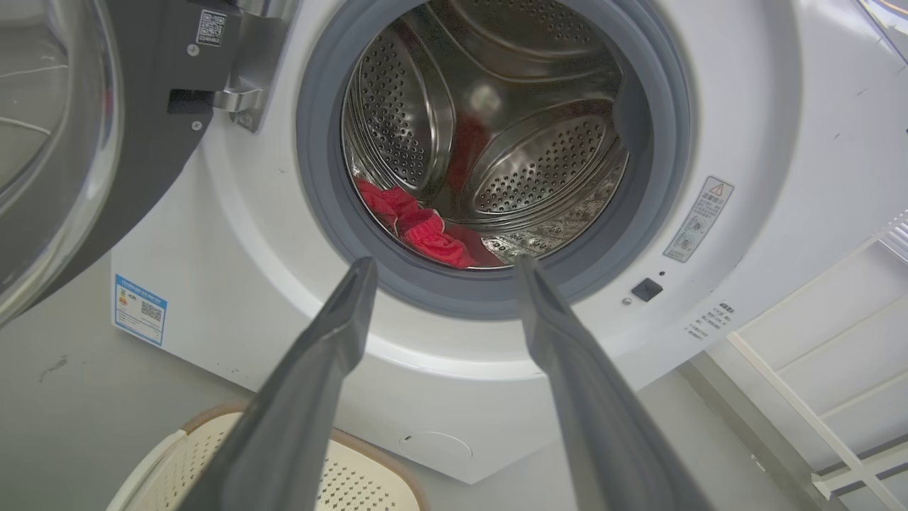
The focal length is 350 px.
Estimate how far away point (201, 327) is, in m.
0.44
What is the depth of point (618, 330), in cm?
38.5
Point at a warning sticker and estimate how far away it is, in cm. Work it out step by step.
Pixel: (717, 190)
Endpoints: (676, 259), (722, 181)
Span in the image = √((722 - 676)² + (259 - 181)²) = 91 px
Physical span ≈ 8.1 cm
Distance = focal length · physical span / span in the image = 350 · 8.1 / 91 = 31.2 cm
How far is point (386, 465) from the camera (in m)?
0.42
